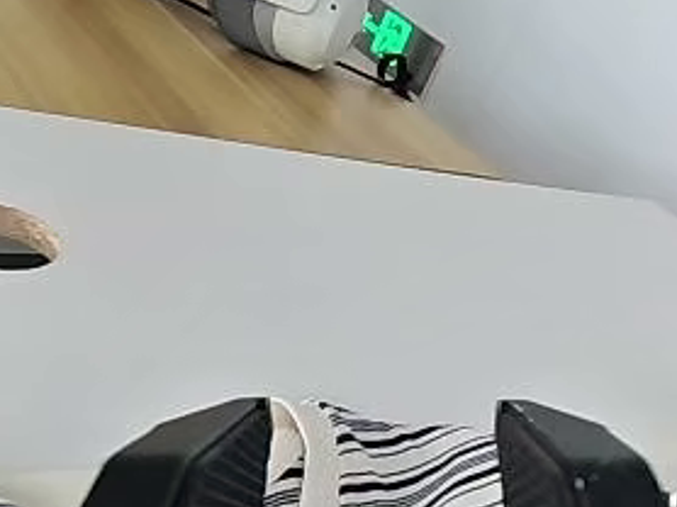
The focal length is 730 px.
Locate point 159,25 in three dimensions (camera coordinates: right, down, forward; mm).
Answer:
(-145, -183, 672)

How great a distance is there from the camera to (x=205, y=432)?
0.266 ft

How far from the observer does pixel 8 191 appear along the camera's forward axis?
34.6 centimetres

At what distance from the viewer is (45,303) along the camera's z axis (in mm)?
290

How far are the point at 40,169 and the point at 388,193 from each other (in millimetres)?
240

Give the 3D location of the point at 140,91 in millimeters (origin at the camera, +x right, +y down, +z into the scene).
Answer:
(-130, -104, 532)

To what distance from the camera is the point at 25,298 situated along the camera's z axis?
0.945 feet

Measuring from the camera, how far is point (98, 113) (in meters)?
0.479

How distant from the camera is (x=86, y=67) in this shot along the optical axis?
534mm

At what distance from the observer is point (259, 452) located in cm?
9.2

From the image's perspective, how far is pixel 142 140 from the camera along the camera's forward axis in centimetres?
44.7

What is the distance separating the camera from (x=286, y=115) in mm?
619

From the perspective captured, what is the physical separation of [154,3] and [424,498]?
580 millimetres

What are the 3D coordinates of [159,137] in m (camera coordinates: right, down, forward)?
(-0.103, -0.064, 0.460)
